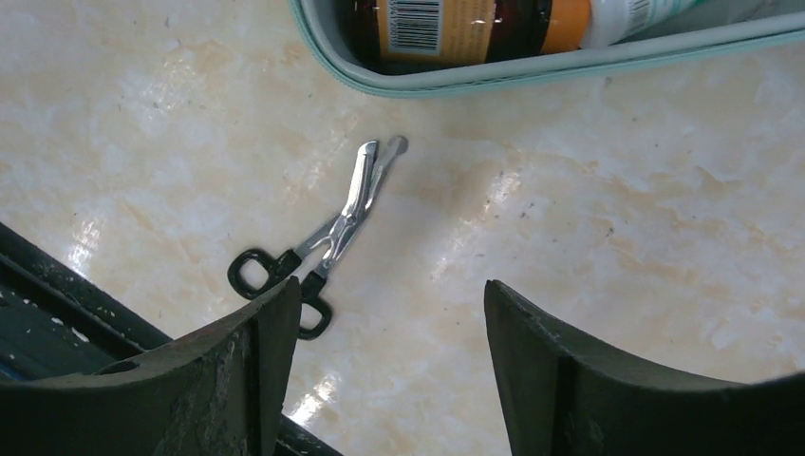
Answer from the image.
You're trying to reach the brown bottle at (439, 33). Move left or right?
The side of the gripper that the brown bottle at (439, 33) is on is the right.
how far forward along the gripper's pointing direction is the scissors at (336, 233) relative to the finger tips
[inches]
Projected onto the approach axis, the distance from the fingertips to the scissors at (336, 233) comes to 3.2 in.
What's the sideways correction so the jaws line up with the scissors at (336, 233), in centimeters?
The sideways correction needed to align the end effector with the scissors at (336, 233) is 3.7 cm left.
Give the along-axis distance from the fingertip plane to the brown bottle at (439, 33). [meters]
Along the tool axis, the brown bottle at (439, 33) sits beyond the tool tip by 0.092 m.
